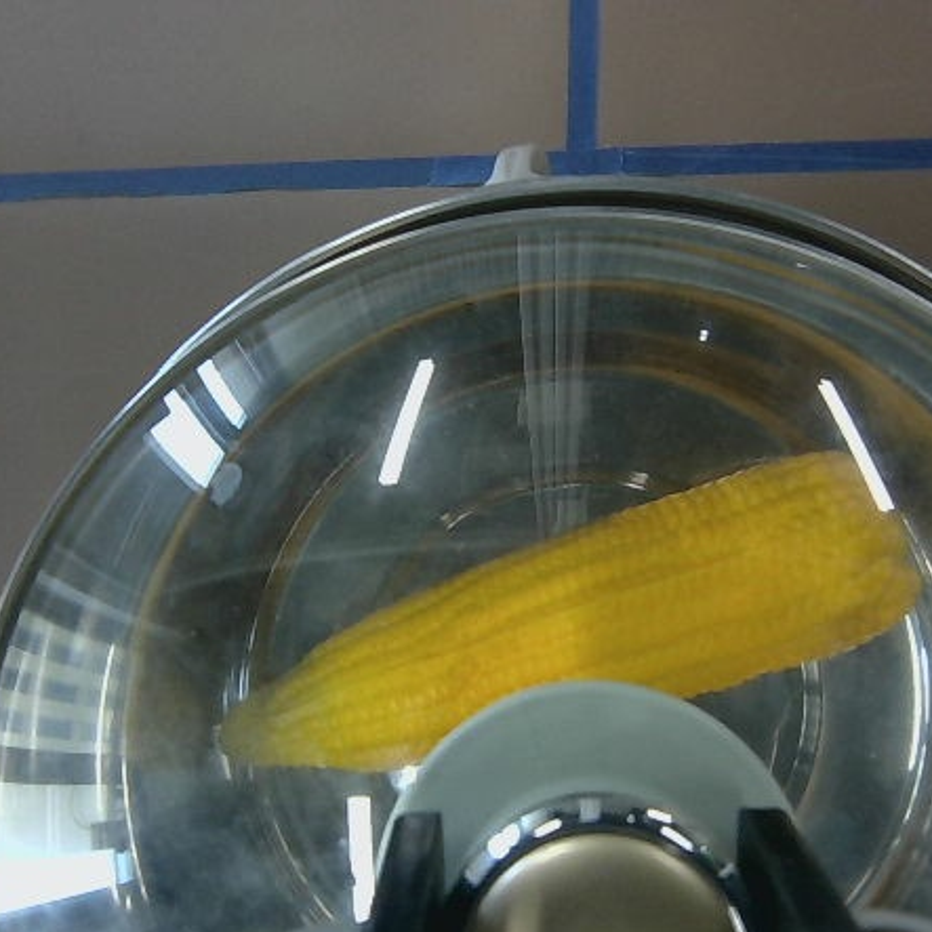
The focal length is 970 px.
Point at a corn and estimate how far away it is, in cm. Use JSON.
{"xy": [596, 611], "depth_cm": 23.0}
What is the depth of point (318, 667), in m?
0.247
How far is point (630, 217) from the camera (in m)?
0.195
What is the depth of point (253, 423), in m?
0.222
